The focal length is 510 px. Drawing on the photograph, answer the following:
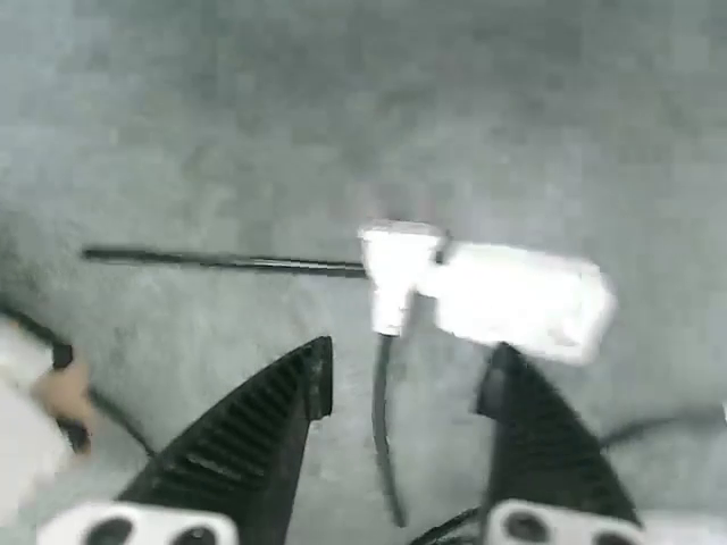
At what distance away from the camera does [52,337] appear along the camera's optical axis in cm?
22.2

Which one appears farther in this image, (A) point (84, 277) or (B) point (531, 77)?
(A) point (84, 277)

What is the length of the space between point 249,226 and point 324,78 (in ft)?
0.197

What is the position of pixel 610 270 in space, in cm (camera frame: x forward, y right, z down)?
(19.0, 9.3, 0.1)

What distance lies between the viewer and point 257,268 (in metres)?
0.199

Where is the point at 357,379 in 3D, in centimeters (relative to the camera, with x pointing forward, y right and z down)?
(22.5, 0.0, 4.9)

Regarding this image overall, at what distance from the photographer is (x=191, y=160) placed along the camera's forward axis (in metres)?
0.179

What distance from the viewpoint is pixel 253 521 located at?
0.257ft

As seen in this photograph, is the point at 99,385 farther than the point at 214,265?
Yes

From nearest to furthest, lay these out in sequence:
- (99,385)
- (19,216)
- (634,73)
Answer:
(634,73), (19,216), (99,385)

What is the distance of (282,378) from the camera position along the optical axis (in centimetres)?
11.4

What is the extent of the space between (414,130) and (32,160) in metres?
0.134

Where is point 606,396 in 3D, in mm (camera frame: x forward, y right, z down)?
(220, 105, 55)

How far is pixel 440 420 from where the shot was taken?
23.4 cm

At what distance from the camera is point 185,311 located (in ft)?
0.695

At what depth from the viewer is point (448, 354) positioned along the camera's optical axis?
0.215 m

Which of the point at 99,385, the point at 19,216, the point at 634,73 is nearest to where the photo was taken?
the point at 634,73

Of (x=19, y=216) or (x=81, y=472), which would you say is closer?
(x=19, y=216)

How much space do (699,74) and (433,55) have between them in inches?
3.14

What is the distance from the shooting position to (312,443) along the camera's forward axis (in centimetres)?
24.6

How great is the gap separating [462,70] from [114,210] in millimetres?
132

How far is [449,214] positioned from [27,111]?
14.8 cm

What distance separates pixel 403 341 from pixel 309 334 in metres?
0.039
